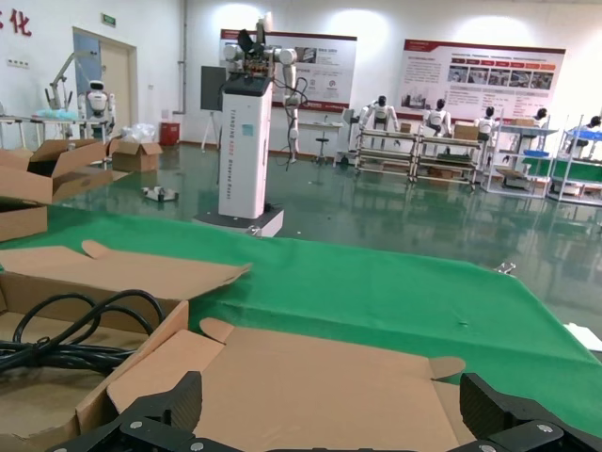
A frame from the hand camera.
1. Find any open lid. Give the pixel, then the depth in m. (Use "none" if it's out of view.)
320,391, 0.37 metres
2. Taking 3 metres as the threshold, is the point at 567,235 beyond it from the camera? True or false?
True.
